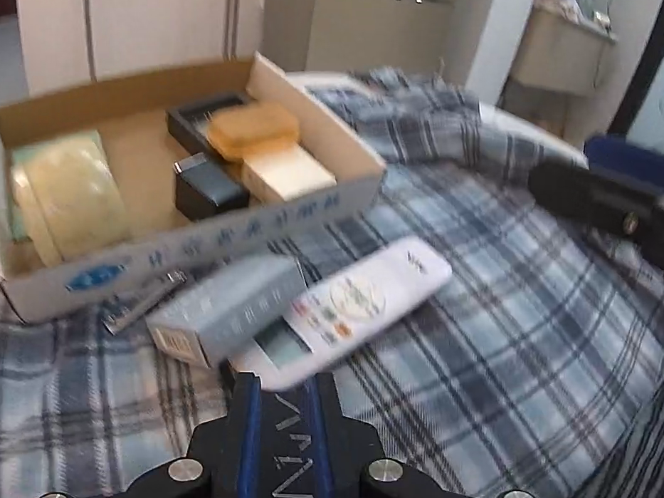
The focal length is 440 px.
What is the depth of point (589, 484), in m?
0.164
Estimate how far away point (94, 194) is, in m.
0.187
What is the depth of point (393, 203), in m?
0.316
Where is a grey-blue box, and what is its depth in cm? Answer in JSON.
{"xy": [224, 315], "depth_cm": 17.9}
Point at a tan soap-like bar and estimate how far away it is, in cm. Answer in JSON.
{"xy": [254, 130], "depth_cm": 28.3}
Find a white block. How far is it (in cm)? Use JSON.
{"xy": [288, 173], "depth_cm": 28.3}
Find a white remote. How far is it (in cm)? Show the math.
Pixel: (356, 308)
Opposite edges: (318, 282), (361, 345)
Apparent size = sqrt((361 - 318)**2 + (345 - 282)**2) = 76 px
Actual size ~ 4.0 cm
Distance = focal length * actual size / apparent size = 440 * 4.0 / 76 = 23.2 cm
